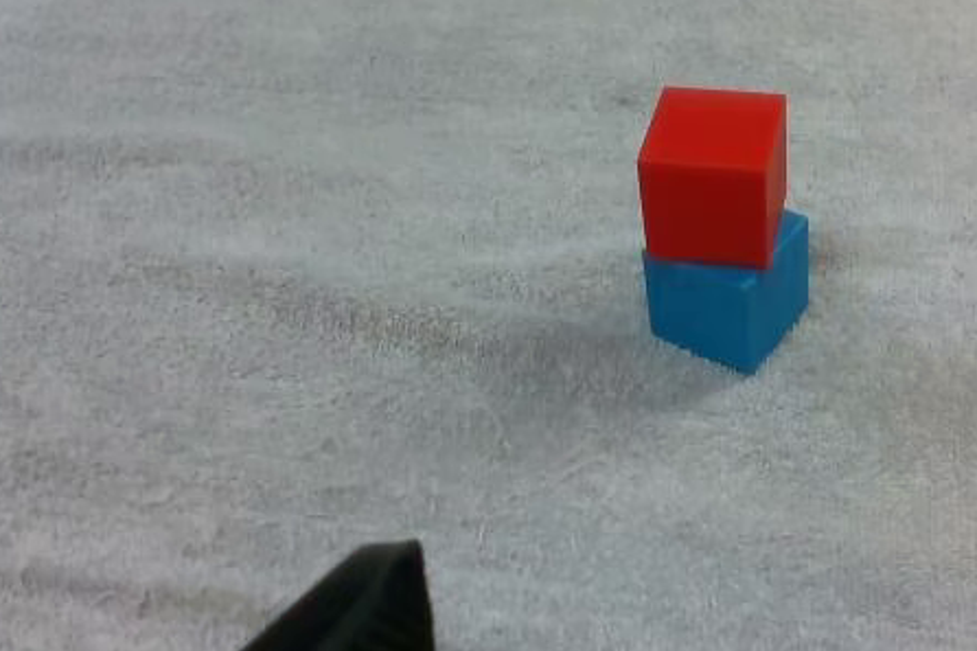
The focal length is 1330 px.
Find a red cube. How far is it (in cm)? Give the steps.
Location: (715, 145)
Edge pixels: (705, 262), (718, 91)
Apparent span = √((718 − 705)² + (262 − 91)²) = 171 px
Actual span ≈ 5.3 cm
Distance = focal length × actual span / apparent span = 1330 × 5.3 / 171 = 41.2 cm
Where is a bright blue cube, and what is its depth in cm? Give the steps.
Location: (723, 312)
Edge pixels: (651, 328), (808, 279)
Apparent span = √((808 − 651)² + (328 − 279)²) = 164 px
Actual span ≈ 5.5 cm
Distance = focal length × actual span / apparent span = 1330 × 5.5 / 164 = 44.6 cm
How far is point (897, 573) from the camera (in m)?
0.382
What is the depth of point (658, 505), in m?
0.402
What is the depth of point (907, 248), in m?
0.475
